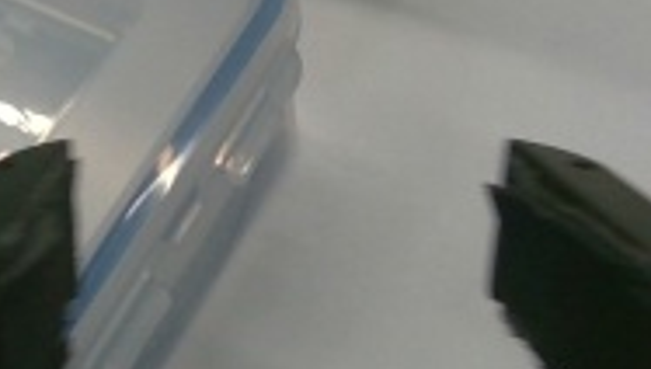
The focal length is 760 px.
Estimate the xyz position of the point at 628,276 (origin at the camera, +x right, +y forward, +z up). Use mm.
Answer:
(28, 75, -8)

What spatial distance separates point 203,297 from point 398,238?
0.171 feet

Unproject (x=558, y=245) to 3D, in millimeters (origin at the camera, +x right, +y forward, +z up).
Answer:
(25, 86, -6)

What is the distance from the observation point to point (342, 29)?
0.228 m

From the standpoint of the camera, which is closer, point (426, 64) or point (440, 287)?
point (440, 287)

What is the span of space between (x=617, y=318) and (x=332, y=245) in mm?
125

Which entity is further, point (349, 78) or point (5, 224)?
point (349, 78)

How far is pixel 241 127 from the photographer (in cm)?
14.3

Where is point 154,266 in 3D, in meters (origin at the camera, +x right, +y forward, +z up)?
(-0.030, 0.132, -0.014)

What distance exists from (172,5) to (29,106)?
0.114 feet

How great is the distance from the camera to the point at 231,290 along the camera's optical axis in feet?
0.639

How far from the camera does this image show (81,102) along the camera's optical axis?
0.139 m

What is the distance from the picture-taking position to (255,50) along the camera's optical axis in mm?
143

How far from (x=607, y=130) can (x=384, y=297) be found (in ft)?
0.244

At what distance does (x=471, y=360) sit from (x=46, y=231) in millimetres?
129

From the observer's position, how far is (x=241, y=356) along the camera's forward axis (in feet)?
0.615

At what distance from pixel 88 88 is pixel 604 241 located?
98 mm

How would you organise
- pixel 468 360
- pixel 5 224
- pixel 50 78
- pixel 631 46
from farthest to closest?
pixel 631 46, pixel 468 360, pixel 50 78, pixel 5 224

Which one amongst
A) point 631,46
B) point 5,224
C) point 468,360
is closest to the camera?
point 5,224

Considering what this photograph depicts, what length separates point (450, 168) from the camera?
0.207m

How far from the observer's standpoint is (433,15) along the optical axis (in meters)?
0.228

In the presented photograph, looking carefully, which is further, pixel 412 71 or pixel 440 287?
pixel 412 71

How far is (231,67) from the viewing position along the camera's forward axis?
14.2 centimetres
